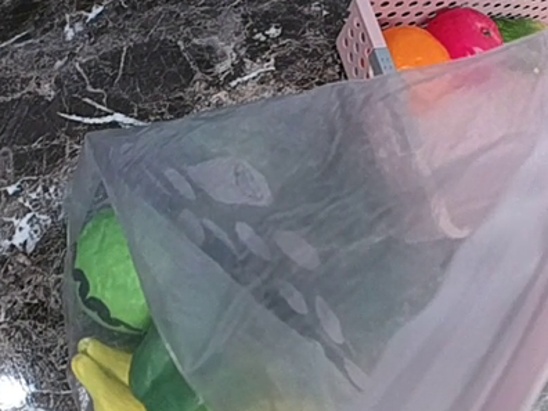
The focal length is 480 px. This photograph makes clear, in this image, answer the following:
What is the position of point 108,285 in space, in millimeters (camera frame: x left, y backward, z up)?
(93, -252, -44)

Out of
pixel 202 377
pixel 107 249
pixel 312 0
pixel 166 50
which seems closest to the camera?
pixel 202 377

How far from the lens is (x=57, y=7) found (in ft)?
1.193

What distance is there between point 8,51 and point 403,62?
0.322 meters

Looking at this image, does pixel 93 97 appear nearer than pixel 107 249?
No

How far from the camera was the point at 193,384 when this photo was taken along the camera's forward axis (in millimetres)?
170

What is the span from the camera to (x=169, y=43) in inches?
14.84

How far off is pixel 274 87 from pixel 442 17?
6.43 inches

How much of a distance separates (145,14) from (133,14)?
11mm

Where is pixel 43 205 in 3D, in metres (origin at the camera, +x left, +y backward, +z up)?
(0.171, -0.324, 0.001)

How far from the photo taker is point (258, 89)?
38.4 centimetres

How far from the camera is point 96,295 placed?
0.254 meters

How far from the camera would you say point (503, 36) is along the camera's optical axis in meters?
0.412

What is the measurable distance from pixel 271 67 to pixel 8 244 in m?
0.253

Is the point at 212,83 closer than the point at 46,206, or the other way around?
the point at 46,206

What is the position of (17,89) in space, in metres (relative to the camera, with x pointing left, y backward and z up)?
(0.208, -0.340, 0.094)

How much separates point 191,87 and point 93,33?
0.100 meters

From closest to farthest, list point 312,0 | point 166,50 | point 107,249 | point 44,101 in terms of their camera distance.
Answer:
point 107,249
point 44,101
point 166,50
point 312,0

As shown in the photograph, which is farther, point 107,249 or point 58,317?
point 58,317

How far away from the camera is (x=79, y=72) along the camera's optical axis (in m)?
0.354

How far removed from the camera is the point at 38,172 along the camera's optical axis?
329 mm

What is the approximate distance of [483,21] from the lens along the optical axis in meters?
0.374

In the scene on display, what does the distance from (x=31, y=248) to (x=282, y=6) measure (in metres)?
0.297
